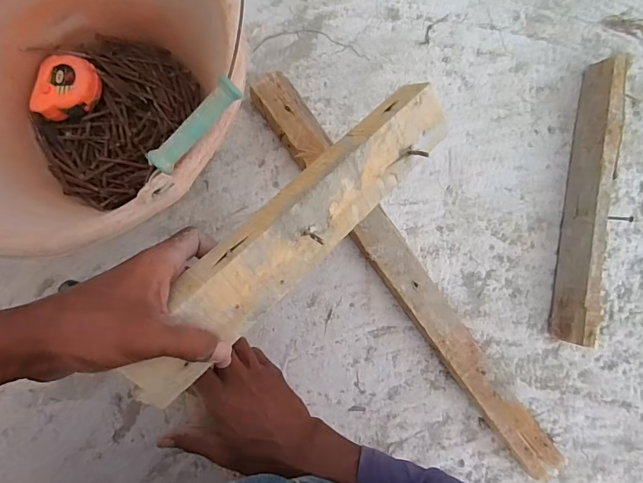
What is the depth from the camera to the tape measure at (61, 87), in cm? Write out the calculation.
Edges: (31, 89), (102, 89)
Actual size parallel to the image plane ~ 7.4 cm
Size in the image = 102 - 31 = 71 px
Focal length ~ 410 px
Distance from the camera = focal length * actual size / size in the image = 410 * 7.4 / 71 = 42.7 cm
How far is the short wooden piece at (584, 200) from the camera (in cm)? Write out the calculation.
Edges: (606, 58), (572, 343)
Actual size parallel to the image plane ~ 37.8 cm
Size in the image = sqrt((606 - 572)**2 + (343 - 58)**2) = 287 px
Distance from the camera = focal length * actual size / size in the image = 410 * 37.8 / 287 = 54.0 cm
